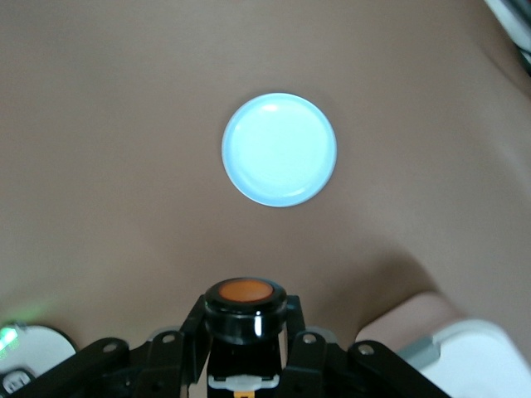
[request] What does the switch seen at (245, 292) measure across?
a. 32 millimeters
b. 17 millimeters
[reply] a.
